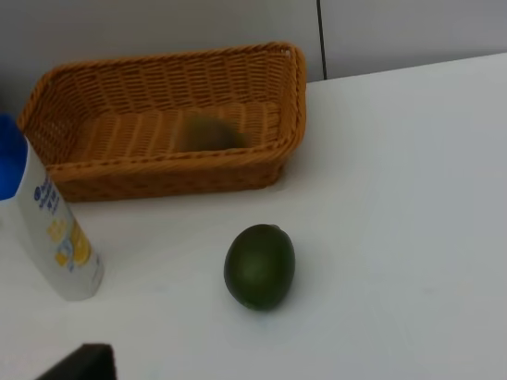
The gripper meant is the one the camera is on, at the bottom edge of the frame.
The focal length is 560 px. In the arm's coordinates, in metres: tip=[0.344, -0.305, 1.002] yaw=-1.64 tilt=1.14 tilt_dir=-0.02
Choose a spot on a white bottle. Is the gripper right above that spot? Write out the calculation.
White bottle: at (35, 212)
Where the gripper would land: below the image
Gap right in the image ≈ -0.195 m
Gap up in the image ≈ 0.220 m
Image right, in the arm's axes = (cos(yaw), sin(yaw)) = (cos(-1.64), sin(-1.64)) = (-0.069, -0.998)
Image up, in the arm's axes = (-sin(yaw), cos(yaw)) = (0.998, -0.069)
Move = gap right × image right + gap up × image up = -0.195 × (-0.069, -0.998) + 0.220 × (0.998, -0.069) = (0.233, 0.179) m
Goal = tip + move = (0.344, -0.305) + (0.233, 0.179) = (0.577, -0.126) m
Distance to move = √(0.233² + 0.179²) = 0.294 m
Lined up (within 0.02 m)? 0.294 ≥ 0.02, so no
